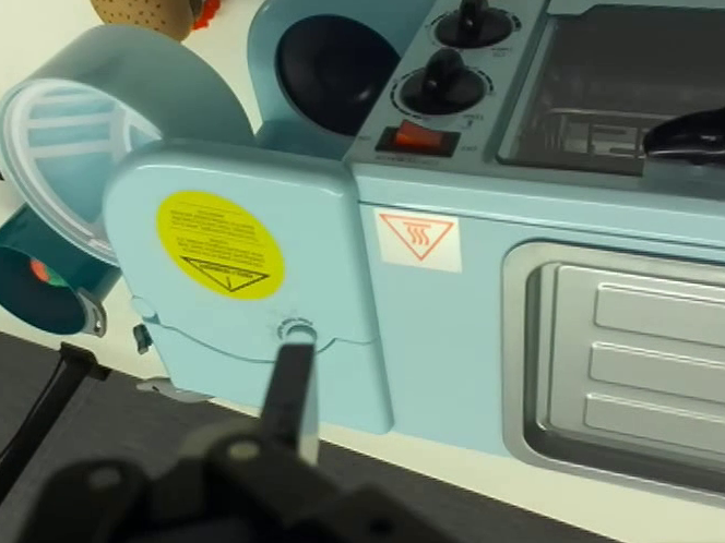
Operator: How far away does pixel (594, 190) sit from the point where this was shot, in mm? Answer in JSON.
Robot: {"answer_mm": 270}
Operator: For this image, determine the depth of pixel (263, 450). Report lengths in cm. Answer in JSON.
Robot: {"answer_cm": 11.6}
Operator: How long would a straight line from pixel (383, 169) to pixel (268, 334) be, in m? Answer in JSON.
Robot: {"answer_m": 0.111}
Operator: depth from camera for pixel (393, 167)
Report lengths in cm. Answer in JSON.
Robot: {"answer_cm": 29.1}
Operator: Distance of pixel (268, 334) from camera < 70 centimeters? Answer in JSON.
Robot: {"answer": true}
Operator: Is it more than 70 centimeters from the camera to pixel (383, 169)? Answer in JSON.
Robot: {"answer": false}
